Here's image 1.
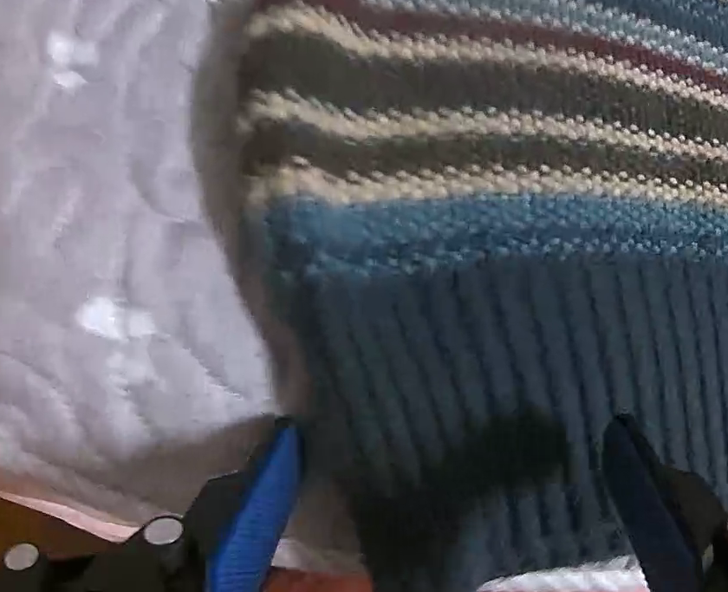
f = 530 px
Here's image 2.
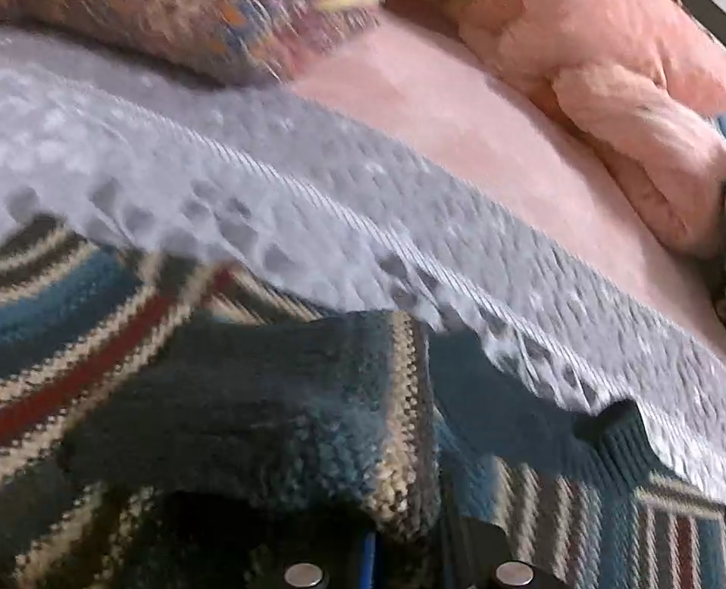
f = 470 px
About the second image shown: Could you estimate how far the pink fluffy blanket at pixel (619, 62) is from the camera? I'd say 65.5 centimeters.
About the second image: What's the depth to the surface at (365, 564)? 7.4 centimeters.
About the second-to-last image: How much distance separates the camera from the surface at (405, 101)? Somewhere near 12.9 centimeters.
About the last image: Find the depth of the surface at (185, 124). Looks like 33.1 centimeters.
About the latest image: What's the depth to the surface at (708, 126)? It's about 60.0 centimeters away.
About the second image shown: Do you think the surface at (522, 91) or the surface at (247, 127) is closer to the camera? That would be the surface at (247, 127).
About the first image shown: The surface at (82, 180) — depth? It's 12.1 centimeters away.
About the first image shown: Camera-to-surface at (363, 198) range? That's 12.1 centimeters.
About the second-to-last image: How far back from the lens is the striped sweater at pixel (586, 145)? It's about 13.1 centimeters away.
